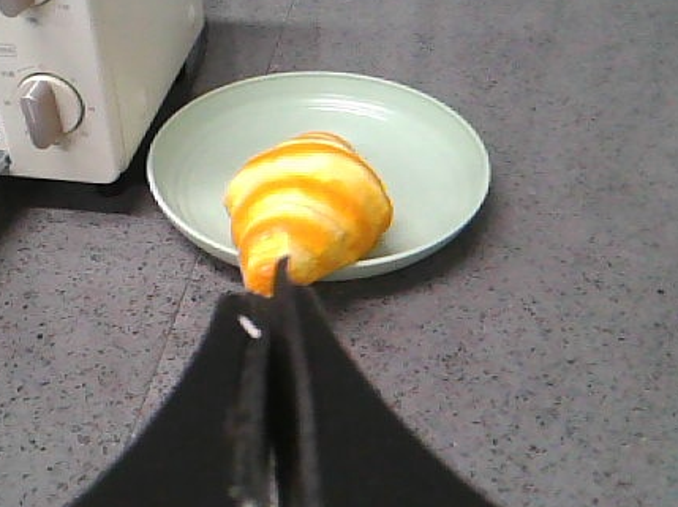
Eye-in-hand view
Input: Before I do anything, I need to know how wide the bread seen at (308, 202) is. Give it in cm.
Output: 7.5
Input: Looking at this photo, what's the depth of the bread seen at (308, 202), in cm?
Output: 35.6
